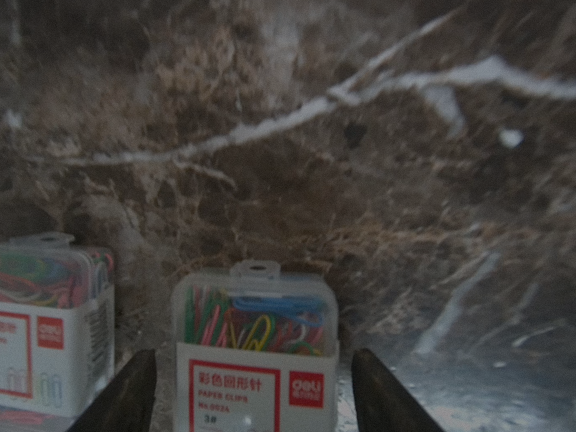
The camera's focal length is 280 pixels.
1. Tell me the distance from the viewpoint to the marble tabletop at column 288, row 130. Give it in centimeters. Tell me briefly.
Close to 10.2cm.
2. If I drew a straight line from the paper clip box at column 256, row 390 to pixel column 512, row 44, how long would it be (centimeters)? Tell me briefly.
Roughly 13.0cm.
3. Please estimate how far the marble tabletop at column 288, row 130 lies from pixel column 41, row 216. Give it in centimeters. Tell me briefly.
approx 10.9cm
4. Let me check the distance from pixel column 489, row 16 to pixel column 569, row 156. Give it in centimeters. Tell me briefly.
approx 4.9cm
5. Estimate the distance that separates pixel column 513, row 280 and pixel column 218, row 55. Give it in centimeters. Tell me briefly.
That's roughly 12.6cm.
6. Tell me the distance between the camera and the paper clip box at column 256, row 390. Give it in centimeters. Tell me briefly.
I'd estimate 8.6cm.
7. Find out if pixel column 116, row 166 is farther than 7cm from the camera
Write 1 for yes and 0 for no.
1
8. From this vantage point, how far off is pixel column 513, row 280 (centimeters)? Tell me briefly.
I'd estimate 10.6cm.
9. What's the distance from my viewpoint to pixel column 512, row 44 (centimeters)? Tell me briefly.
Its depth is about 9.9cm.
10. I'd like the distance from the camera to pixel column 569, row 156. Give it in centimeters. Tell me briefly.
That's 10.2cm.
